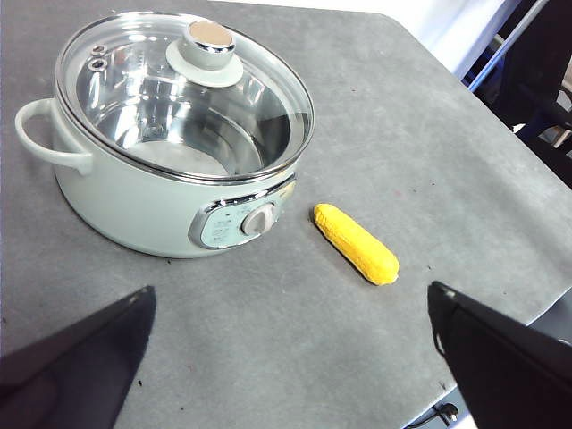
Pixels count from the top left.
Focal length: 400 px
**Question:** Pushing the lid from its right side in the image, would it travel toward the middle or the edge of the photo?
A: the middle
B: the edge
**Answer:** B

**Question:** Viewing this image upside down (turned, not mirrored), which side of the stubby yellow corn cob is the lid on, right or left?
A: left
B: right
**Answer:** B

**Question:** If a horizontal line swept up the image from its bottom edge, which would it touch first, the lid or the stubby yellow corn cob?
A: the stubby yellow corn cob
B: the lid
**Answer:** A

